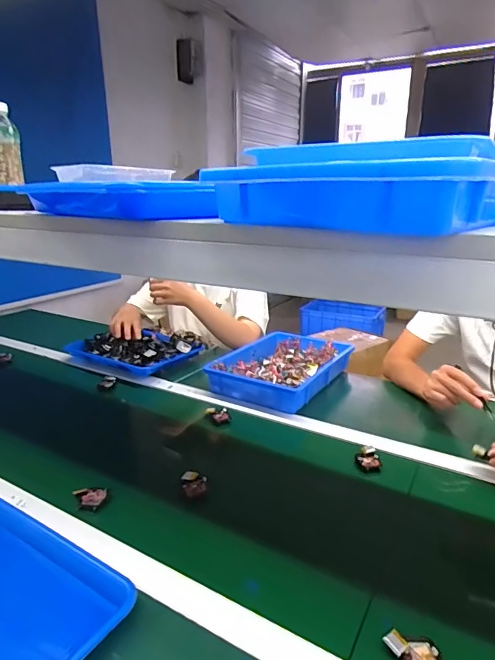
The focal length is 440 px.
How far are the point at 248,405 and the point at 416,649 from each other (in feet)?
1.832

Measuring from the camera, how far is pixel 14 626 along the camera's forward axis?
1.478ft

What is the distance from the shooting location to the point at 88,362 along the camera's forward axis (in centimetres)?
117.2

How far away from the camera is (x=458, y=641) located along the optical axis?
18.41 inches

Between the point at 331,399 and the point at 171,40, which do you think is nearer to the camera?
the point at 331,399

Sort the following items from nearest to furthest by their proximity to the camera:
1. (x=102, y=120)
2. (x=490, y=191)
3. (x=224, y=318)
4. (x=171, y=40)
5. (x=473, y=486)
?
(x=490, y=191), (x=473, y=486), (x=224, y=318), (x=102, y=120), (x=171, y=40)

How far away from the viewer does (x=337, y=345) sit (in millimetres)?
1153

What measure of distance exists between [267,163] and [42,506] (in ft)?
1.907

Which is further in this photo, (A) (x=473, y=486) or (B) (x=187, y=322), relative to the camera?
(B) (x=187, y=322)

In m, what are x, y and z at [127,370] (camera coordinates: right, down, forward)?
(-0.289, 0.096, 1.057)

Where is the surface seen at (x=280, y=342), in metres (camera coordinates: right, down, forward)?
(0.089, 0.035, 1.190)

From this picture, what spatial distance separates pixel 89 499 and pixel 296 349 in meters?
0.689

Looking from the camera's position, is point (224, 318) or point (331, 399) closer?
point (331, 399)

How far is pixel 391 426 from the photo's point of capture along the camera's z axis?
0.916 m

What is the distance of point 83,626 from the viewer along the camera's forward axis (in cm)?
44.5

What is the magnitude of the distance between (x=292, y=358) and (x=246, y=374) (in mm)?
160

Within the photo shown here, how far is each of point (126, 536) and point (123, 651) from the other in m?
0.233

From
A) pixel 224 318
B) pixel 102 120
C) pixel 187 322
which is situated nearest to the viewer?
pixel 224 318

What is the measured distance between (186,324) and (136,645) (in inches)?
40.93

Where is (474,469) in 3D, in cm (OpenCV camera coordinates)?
(36.8, 22.7, 71.4)

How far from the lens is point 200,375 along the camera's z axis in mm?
1146

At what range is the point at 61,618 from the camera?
1.494 ft

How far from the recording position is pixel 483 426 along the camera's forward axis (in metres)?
1.063
